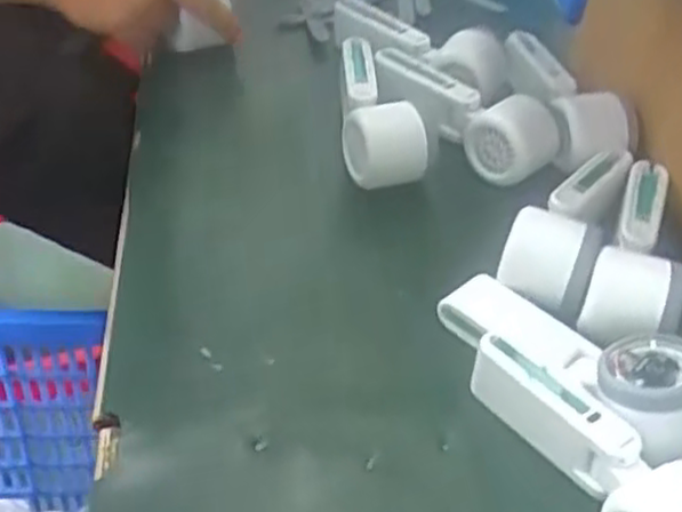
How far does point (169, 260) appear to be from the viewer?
1.831 ft

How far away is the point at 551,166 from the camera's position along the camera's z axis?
64.8 centimetres

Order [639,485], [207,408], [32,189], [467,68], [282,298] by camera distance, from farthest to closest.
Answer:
1. [32,189]
2. [467,68]
3. [282,298]
4. [207,408]
5. [639,485]

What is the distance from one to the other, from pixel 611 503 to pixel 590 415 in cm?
4.7

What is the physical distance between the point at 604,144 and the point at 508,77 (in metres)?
0.109

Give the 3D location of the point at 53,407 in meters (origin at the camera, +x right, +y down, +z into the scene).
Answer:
(-0.347, 0.183, 1.049)

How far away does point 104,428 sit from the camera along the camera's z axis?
45.8cm

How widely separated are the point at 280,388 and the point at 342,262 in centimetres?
11.4

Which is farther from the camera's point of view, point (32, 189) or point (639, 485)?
point (32, 189)

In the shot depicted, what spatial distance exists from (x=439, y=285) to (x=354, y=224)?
0.265ft

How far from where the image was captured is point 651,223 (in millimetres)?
577

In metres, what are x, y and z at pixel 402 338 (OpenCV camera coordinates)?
(0.039, 0.052, 0.541)

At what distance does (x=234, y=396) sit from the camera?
489 millimetres

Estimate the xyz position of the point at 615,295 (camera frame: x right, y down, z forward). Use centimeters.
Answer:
(16.8, 2.4, 53.0)

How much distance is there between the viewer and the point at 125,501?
0.435m

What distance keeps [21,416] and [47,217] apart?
11.32 inches

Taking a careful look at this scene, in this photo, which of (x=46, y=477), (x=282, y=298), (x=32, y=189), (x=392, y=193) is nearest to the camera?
(x=282, y=298)

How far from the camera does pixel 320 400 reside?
1.615 ft

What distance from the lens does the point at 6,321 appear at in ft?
3.035

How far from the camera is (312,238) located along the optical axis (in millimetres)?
584

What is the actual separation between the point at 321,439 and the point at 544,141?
0.298 meters

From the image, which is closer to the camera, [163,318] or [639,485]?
[639,485]
